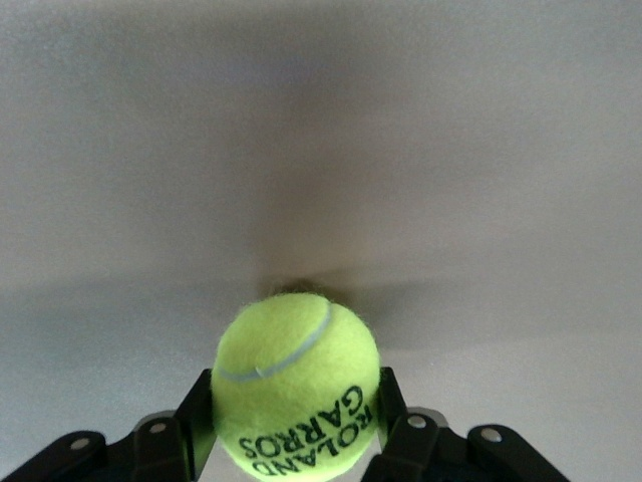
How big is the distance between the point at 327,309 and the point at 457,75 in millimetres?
84

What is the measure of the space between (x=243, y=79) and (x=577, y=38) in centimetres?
9.8

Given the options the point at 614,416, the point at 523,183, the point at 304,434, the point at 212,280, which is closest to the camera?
the point at 304,434

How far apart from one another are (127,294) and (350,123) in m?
0.117

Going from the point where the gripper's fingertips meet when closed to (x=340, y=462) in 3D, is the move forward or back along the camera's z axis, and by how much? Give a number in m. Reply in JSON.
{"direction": "back", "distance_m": 0.047}

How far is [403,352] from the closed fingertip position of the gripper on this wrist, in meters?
0.051

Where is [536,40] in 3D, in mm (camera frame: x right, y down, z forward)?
(61, -58, 111)

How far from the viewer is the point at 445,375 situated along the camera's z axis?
185 mm

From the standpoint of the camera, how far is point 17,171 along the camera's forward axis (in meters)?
0.136

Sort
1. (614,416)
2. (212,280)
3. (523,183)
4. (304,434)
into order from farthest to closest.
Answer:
(614,416) > (212,280) > (523,183) > (304,434)

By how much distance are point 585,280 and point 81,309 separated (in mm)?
212

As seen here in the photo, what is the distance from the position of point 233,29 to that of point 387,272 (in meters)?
0.100

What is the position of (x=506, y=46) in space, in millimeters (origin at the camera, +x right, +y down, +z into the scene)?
(53, -57, 112)

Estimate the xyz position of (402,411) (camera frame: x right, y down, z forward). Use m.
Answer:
(0.025, 0.052, 0.120)

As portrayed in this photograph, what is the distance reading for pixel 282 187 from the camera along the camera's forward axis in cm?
13.6

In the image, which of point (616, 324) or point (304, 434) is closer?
point (304, 434)

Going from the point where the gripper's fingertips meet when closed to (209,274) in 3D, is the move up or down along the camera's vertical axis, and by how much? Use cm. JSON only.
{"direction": "up", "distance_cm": 4.7}

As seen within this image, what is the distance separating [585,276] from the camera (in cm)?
15.3

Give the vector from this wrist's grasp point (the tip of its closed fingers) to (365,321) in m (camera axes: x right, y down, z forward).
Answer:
(0.029, -0.026, 0.004)

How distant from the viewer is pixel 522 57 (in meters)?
0.113

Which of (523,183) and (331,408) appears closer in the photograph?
(331,408)

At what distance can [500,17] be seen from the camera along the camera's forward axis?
108 mm

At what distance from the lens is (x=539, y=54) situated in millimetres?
113

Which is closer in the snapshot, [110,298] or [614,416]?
[110,298]

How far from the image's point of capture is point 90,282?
6.34 inches

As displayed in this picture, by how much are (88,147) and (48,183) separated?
0.023m

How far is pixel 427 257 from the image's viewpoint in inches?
5.91
